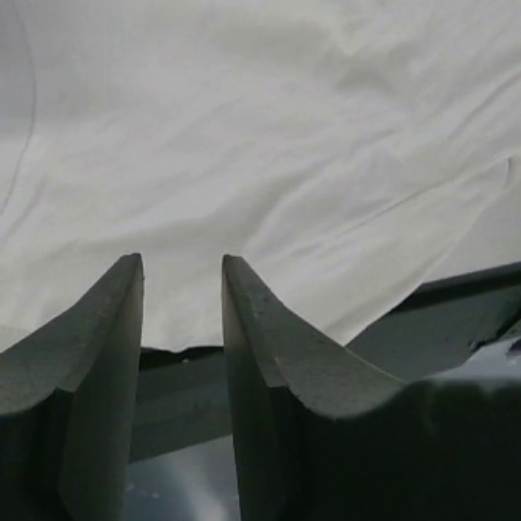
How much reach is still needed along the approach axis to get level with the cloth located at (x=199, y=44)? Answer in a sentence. Along where the gripper points, the separation between its tips and the cloth located at (x=199, y=44) is 2.6 inches.
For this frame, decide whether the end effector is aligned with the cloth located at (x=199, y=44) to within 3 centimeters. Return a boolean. True
